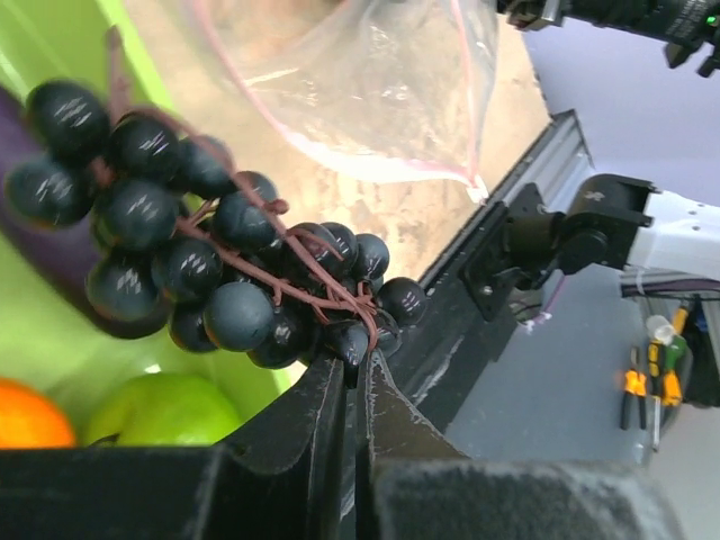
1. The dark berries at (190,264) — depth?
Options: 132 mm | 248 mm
132 mm
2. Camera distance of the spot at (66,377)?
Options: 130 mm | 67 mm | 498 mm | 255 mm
255 mm
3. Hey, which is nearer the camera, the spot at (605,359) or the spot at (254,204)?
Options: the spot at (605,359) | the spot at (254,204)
the spot at (254,204)
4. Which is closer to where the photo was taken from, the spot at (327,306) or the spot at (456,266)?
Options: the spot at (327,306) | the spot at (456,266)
the spot at (327,306)
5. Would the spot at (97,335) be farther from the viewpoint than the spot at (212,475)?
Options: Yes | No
Yes
